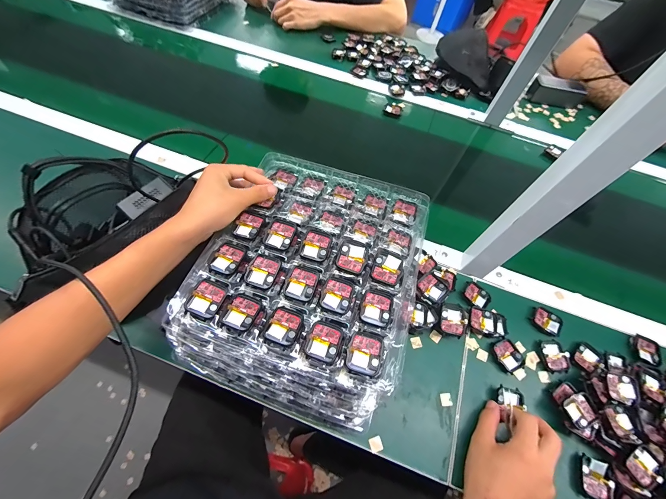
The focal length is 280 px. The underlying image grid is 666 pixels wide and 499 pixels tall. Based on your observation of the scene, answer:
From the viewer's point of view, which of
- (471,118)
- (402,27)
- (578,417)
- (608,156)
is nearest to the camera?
(608,156)

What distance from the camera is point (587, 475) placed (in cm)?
36.4

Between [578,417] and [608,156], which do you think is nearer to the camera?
[608,156]

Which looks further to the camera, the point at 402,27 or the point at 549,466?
the point at 402,27

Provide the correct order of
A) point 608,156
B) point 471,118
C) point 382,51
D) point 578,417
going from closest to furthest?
point 608,156 → point 578,417 → point 471,118 → point 382,51

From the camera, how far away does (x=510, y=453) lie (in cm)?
32.8

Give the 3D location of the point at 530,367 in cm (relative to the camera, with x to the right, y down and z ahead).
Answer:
(30.1, 18.0, 43.2)

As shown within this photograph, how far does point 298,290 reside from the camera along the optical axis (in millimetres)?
347

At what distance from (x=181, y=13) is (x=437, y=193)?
2.986 ft

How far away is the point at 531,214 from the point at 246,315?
365 mm

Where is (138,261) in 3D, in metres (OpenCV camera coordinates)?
(-0.217, 0.013, 0.316)

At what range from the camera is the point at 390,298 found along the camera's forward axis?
13.71 inches

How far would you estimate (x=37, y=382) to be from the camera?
0.273 m

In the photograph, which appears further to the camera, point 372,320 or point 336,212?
point 336,212

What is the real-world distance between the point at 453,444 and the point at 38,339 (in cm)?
47.6

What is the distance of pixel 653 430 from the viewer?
363mm

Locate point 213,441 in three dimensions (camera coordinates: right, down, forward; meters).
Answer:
(-0.218, 0.352, 0.519)

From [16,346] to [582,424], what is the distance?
0.642 m

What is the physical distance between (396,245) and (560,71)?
0.873 metres

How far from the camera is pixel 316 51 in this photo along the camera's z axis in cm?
87.6

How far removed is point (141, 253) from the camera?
1.044 ft

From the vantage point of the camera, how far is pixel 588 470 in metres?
0.365

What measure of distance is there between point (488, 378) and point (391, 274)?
0.743 feet
